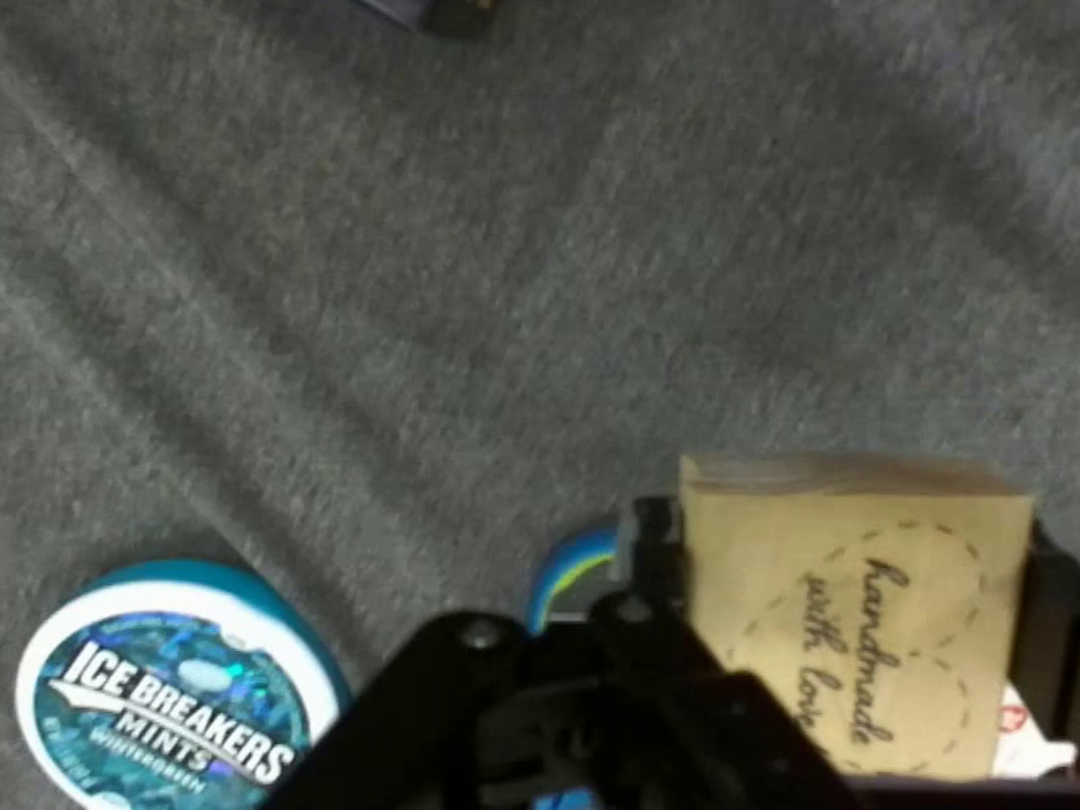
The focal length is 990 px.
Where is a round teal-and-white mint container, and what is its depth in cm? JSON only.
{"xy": [186, 717], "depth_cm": 24.4}
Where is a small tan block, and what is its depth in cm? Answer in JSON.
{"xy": [862, 637], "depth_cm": 14.3}
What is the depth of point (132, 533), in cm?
24.0
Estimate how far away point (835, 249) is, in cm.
22.1
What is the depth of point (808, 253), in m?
0.221
